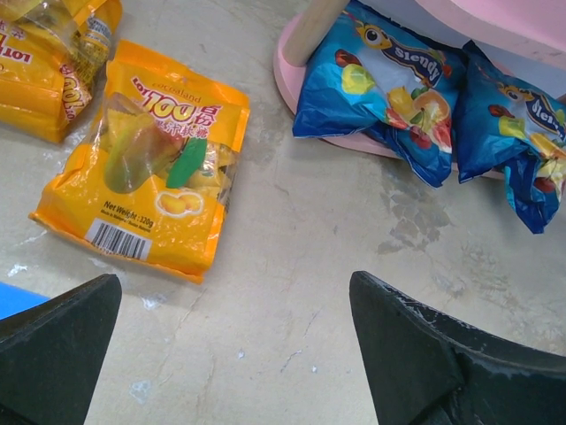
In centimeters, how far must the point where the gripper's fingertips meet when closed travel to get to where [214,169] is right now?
17.2

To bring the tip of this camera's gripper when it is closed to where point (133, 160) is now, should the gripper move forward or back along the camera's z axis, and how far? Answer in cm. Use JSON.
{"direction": "forward", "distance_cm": 12.2}

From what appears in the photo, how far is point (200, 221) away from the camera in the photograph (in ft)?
0.904

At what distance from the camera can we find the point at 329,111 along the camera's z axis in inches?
14.47

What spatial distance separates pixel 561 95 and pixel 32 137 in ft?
2.032

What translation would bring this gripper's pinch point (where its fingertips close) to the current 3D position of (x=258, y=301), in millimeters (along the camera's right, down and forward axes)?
(-4, 54, 197)

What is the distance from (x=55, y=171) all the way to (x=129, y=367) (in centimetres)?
17.3

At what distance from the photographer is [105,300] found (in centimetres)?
12.8

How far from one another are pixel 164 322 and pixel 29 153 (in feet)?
0.596

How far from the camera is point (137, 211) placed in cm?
26.3

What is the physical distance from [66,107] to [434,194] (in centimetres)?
40.3

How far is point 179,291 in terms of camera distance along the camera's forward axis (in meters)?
0.319

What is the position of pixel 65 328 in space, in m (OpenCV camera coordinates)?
(-0.060, 0.032, 0.099)

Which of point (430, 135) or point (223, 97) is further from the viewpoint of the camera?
point (430, 135)

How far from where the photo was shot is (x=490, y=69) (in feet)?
1.521

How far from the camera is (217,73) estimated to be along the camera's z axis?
400 millimetres

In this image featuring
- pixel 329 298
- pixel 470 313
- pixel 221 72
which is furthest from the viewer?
pixel 470 313

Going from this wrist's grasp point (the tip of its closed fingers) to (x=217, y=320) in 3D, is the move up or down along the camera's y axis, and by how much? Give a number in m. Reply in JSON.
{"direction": "down", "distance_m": 0.066}

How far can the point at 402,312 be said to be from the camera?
0.101 metres

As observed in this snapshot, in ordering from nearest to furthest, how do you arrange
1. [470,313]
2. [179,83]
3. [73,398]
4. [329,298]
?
[73,398], [179,83], [329,298], [470,313]

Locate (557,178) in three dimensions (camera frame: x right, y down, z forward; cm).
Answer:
(29.7, -3.7, 43.2)

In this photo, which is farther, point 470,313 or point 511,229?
point 511,229

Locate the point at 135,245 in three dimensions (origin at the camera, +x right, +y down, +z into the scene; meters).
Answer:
(-0.105, 0.023, 0.261)

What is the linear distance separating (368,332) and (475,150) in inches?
13.71

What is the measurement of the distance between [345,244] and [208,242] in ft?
0.562

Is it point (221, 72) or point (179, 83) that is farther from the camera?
point (221, 72)

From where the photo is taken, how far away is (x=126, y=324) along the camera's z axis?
0.966 ft
